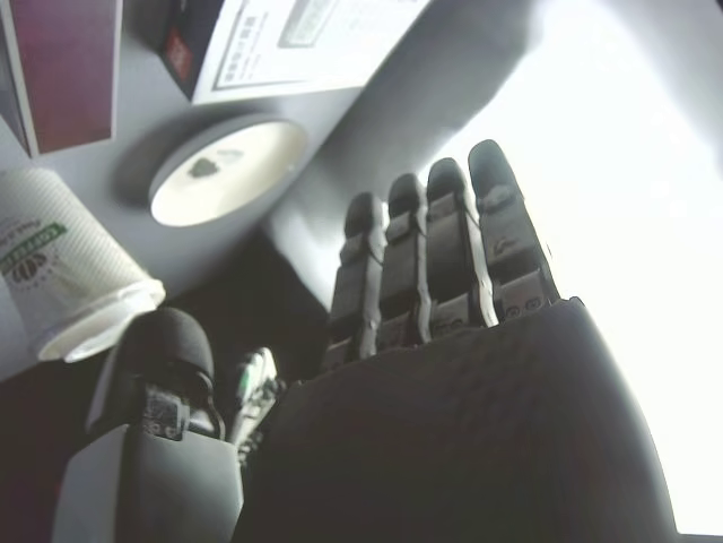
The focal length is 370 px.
Input: Is the spot at pixel x=297, y=83 further back in the scene than the spot at pixel x=578, y=115? (Y/N)
Output: N
Input: Which is closer to the camera if you compare the spot at pixel x=620, y=43 and the spot at pixel x=445, y=131?
Output: the spot at pixel x=620, y=43
Input: Who's closer to the camera, the spot at pixel x=655, y=243 or the spot at pixel x=658, y=87?
Output: the spot at pixel x=658, y=87
Input: The spot at pixel x=644, y=231 is how far from the camera, in m?
Output: 0.464 meters
